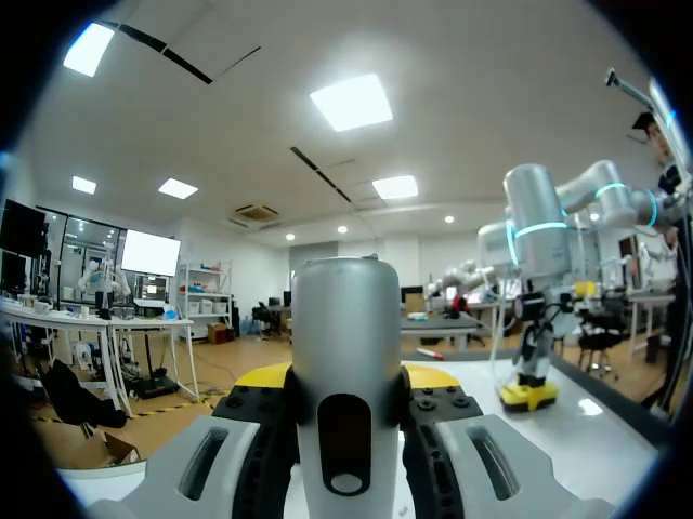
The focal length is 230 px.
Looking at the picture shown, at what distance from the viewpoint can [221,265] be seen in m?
4.543

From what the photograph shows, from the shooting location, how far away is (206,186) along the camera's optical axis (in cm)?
286.7

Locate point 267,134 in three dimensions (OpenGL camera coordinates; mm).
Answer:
(-894, 1419, -2031)

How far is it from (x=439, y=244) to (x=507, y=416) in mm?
4985

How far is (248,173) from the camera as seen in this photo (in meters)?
2.730

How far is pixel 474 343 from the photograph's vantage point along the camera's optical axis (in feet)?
11.850

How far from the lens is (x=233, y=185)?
9.822ft

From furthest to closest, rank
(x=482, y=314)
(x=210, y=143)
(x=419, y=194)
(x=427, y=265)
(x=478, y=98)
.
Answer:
(x=427, y=265) > (x=482, y=314) > (x=419, y=194) > (x=210, y=143) > (x=478, y=98)

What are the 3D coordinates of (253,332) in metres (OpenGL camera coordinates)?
(-2.292, -1.524, -4.880)

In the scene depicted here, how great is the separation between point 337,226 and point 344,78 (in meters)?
3.525

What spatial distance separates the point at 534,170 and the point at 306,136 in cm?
239.4

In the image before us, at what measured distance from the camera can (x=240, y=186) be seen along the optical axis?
304.3 centimetres

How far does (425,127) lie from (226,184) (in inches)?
110.79

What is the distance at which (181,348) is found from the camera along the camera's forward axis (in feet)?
9.472

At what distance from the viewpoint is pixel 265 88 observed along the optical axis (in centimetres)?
140.3

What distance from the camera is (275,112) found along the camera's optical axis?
1738 millimetres

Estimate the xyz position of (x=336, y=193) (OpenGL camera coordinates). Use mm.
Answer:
(-251, 1192, -3529)

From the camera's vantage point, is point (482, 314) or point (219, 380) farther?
point (482, 314)

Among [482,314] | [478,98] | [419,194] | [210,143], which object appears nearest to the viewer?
[478,98]

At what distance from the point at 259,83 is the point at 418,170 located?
2262 mm

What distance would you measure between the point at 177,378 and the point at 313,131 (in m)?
2.910

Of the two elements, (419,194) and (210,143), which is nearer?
(210,143)
